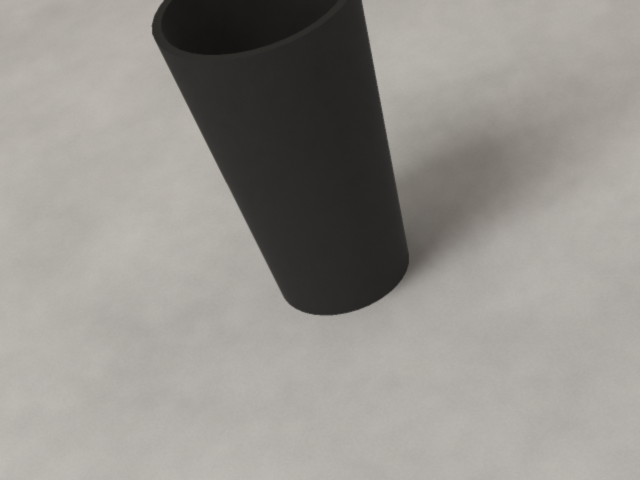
Operator: Next, the distance between the cup at (295, 139) and point (370, 62).
1. 154 mm
2. 59 mm
3. 36 mm
4. 95 mm
Robot: 3. 36 mm
Operator: From the viewpoint of this shot, is the cup at (295, 139) under 300 mm away?
1. No
2. Yes
Robot: 1. No
Operator: which one closer to camera, point (401, 32) or point (370, 62)?
1. point (370, 62)
2. point (401, 32)
Robot: 1. point (370, 62)
Operator: Estimate depth: point (302, 179).
1. 285 mm
2. 150 mm
3. 1021 mm
4. 539 mm
Robot: 4. 539 mm
